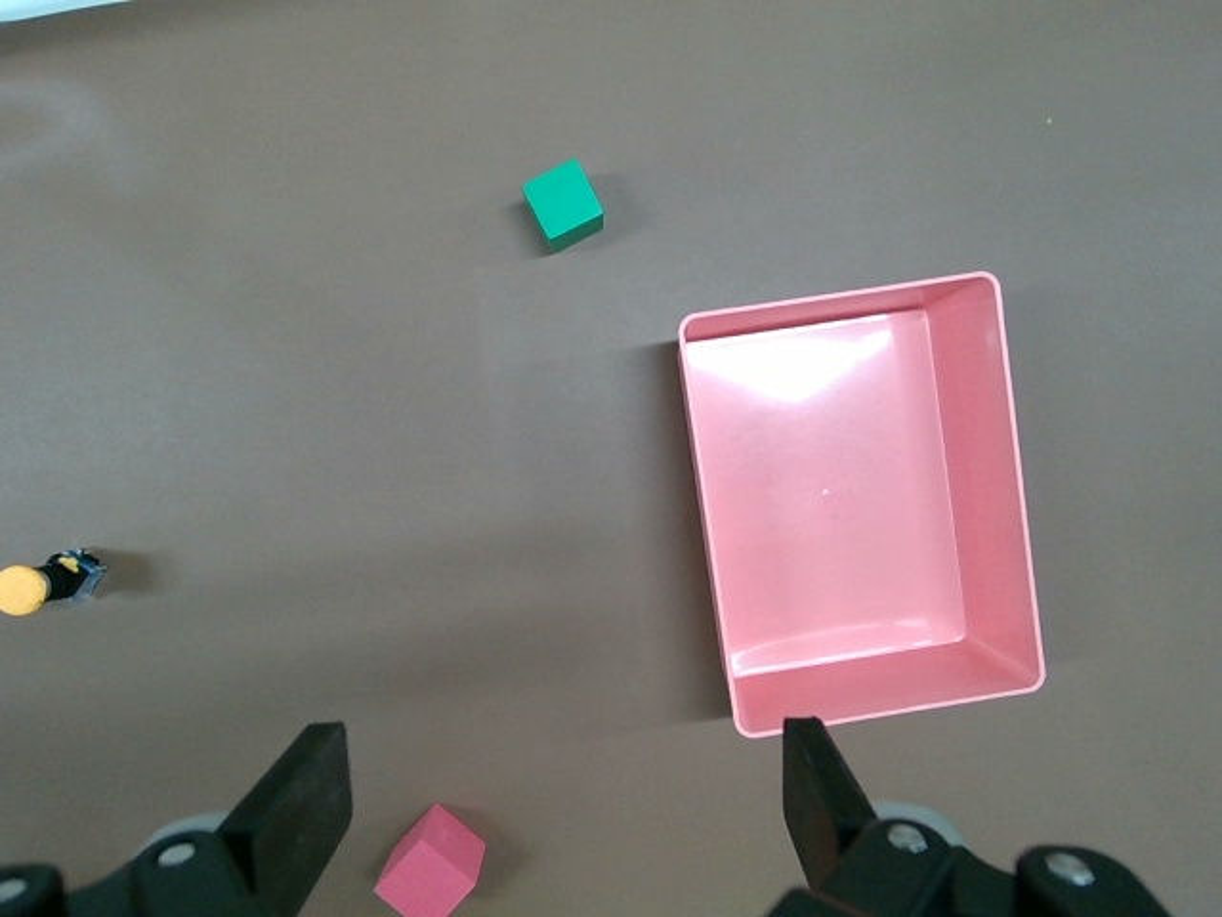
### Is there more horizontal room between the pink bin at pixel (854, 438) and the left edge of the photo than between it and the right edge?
Yes.

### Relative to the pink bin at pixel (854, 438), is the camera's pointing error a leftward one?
Yes.

